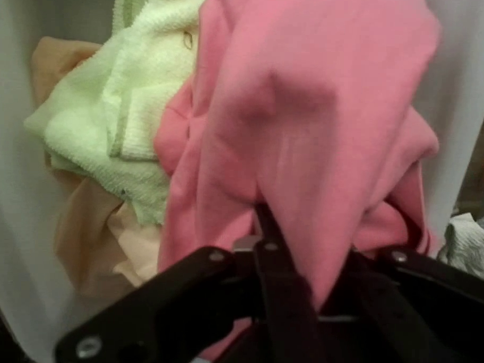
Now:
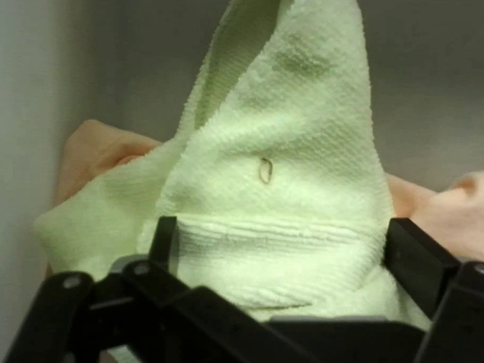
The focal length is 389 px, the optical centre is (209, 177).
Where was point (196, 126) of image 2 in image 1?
[125, 25]
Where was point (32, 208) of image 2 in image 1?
[21, 112]
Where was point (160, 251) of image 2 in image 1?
on the gripper
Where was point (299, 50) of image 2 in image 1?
out of view
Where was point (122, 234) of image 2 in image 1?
[90, 116]
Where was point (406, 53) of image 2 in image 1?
out of view
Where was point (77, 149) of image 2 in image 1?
[41, 62]
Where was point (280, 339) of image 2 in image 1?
on the gripper
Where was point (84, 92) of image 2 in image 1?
[32, 15]
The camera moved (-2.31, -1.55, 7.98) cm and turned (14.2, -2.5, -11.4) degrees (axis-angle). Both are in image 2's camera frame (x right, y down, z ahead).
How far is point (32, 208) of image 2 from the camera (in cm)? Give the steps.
In image 1: (21, 112)
Lens distortion: small
Corrected for the turn = (21, 112) rotated by (-14.2, 2.5, 11.4) degrees = (52, 176)
Shift in y = 176 - 208 = -32 px
Pixels from centre = 176 - 177 = -1 px
Depth = (focal length * move down - pixels from centre * move ahead) / shift = (389 * (-1.55) - (-1) * 7.98) / (-32) = (-602.95 - (-7.98)) / (-32) = -594.97 / (-32) = 18.6 cm
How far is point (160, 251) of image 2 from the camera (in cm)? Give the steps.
In image 1: it moves with the camera, so can't triangulate
Depth by eye ~ 12.8 cm
